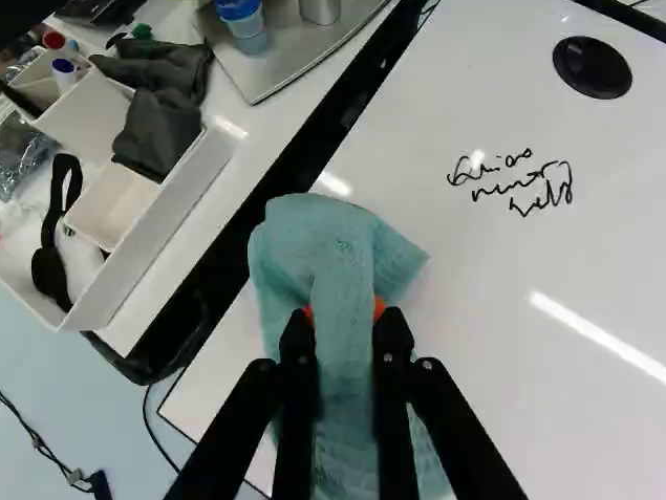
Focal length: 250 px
The surface at <183, 118> lies at a distance from the surface at <209, 252> of about 135mm.
The surface at <494, 345> lies at a distance from the surface at <235, 213> of about 287mm.
The surface at <391, 177> lies at a distance from the surface at <596, 483> of about 286mm.
Relative to the camera, the surface at <596, 483> sits at a depth of 156mm.
The surface at <235, 213> appears at a camera distance of 294mm.
